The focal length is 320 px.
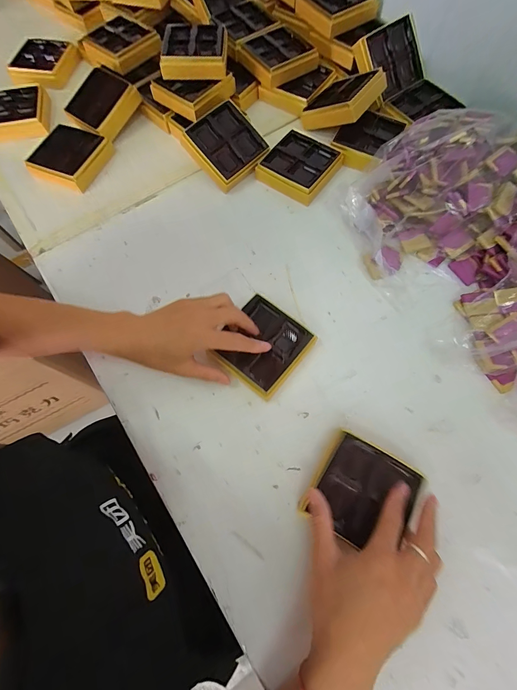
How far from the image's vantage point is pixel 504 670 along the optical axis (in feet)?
0.961

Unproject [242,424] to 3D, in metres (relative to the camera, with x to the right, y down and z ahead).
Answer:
(-0.019, 0.093, 0.373)

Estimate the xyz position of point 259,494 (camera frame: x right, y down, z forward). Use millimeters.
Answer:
(2, 163, 348)

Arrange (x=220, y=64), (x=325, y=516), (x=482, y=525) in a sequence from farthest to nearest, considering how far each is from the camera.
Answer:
(x=220, y=64) > (x=482, y=525) > (x=325, y=516)

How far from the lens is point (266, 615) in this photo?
0.306 metres

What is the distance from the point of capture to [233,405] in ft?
1.251

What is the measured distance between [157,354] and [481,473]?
1.220 feet

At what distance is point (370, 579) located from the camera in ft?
0.845

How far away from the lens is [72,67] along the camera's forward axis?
2.010ft

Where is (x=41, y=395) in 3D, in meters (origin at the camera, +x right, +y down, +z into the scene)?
(-0.603, 0.139, 0.883)

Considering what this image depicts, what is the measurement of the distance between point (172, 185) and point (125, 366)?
0.305m

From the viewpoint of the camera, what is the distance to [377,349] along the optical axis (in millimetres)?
403

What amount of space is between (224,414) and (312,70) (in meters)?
0.595

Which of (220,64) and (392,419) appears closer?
(392,419)

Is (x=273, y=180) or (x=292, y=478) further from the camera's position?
(x=273, y=180)

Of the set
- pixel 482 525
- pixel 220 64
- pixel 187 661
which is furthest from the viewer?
pixel 220 64

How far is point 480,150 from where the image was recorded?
432 mm

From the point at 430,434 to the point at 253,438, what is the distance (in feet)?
0.662

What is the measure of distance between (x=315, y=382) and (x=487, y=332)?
0.714 ft

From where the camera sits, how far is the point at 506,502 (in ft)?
1.110

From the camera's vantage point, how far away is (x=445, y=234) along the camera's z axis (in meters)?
0.439

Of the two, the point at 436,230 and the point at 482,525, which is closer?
the point at 482,525

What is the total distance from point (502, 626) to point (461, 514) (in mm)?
96
